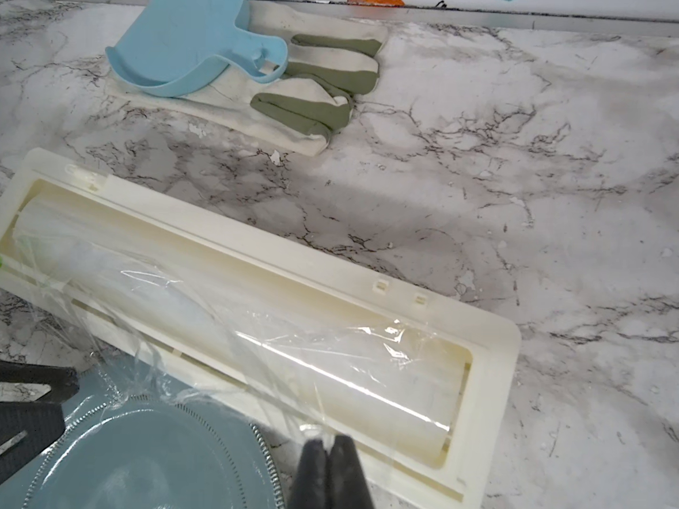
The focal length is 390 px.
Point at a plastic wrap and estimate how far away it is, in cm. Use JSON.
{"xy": [241, 330], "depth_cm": 21.0}
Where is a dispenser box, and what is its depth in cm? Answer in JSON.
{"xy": [495, 379], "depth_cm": 18.3}
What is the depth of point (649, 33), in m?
0.308
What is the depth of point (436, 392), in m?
0.185
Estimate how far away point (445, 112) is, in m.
0.318
